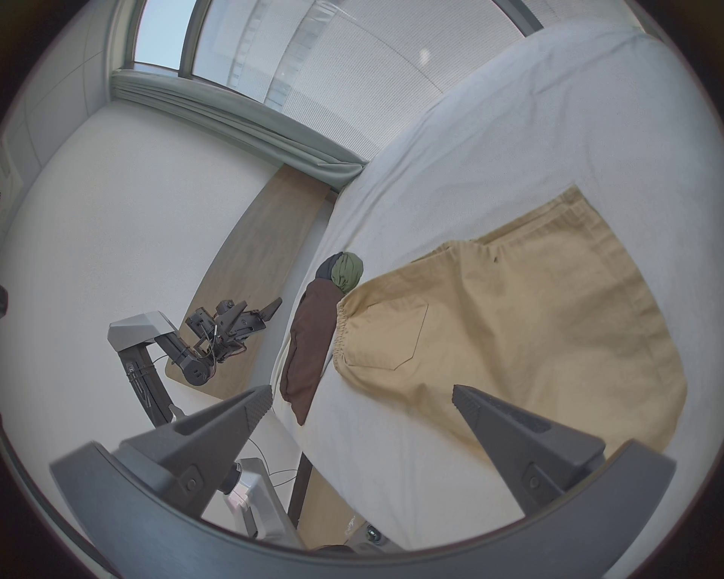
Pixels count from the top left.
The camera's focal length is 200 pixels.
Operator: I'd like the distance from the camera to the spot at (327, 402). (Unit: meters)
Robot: ~0.396 meters
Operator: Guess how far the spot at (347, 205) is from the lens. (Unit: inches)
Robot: ~38.9 inches
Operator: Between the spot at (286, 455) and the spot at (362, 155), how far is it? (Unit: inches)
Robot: ~77.4 inches
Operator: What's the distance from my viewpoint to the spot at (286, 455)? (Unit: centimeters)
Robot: ~83.9 centimeters
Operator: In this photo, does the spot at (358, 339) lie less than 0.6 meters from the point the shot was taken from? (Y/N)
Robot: Y
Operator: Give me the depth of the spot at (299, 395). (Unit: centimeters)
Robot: ~50.0 centimeters
